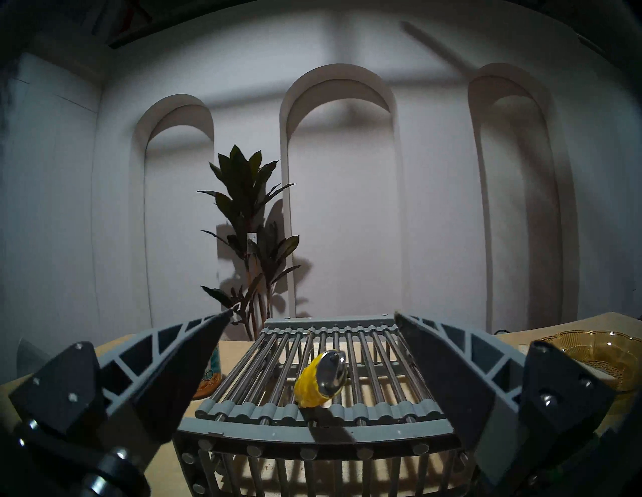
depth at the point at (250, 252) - 4.9 feet
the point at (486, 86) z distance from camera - 5.3 feet
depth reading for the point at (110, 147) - 5.9 feet
